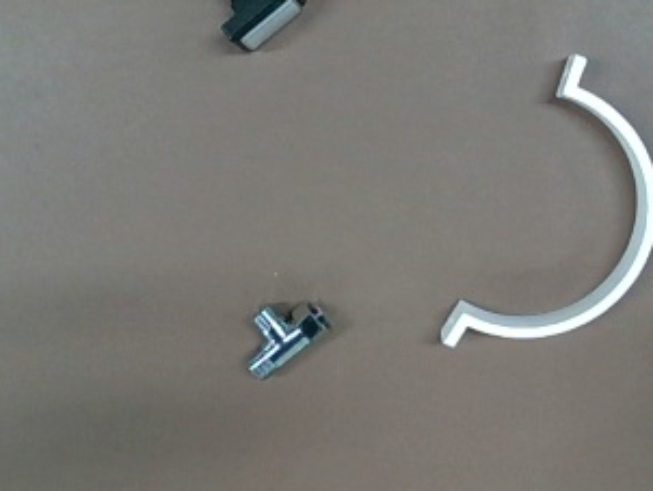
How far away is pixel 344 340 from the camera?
0.548 m

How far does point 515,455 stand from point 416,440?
0.066 meters

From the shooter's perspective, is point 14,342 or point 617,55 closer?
point 617,55

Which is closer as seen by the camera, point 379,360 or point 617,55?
point 617,55

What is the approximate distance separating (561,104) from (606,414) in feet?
0.665

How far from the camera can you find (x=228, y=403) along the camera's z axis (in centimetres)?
56.1

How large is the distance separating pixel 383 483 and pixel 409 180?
0.203 metres

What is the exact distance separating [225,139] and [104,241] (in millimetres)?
105

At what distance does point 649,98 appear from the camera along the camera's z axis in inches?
20.06

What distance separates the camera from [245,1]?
0.495 meters

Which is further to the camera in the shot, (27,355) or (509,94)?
(27,355)

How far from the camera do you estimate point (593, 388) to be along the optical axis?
21.24 inches

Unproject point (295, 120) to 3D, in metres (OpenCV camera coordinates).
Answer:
(-0.019, -0.079, 0.529)

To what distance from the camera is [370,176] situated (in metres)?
0.531

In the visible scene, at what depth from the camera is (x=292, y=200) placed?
537 millimetres

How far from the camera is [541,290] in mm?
533

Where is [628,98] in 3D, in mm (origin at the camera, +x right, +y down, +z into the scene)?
(186, -91, 511)

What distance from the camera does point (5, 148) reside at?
0.548m

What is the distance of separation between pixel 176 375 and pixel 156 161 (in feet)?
0.467

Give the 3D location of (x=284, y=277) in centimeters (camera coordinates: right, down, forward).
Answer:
(-2.7, 2.1, 54.5)
